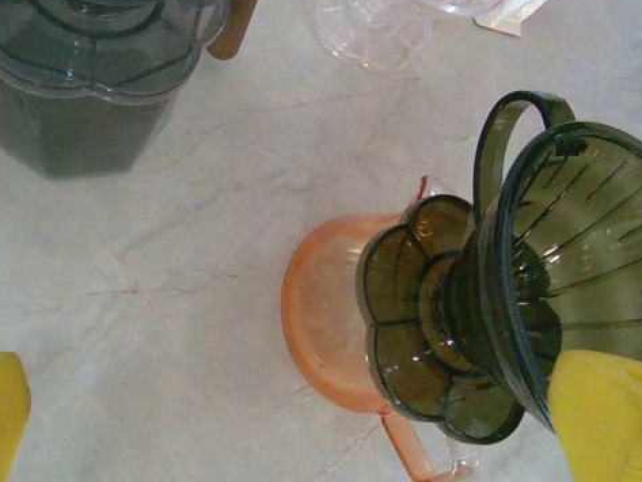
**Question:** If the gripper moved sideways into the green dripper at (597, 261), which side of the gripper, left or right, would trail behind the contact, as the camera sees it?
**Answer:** left

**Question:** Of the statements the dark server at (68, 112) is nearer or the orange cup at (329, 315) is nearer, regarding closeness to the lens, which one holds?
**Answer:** the dark server is nearer

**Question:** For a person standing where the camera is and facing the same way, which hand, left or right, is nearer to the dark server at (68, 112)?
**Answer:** left

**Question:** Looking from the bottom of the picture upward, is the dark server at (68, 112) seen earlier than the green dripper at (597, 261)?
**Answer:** no

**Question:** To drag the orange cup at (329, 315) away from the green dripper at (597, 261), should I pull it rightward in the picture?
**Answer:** no

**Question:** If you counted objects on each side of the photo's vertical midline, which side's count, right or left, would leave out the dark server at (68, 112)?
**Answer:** right

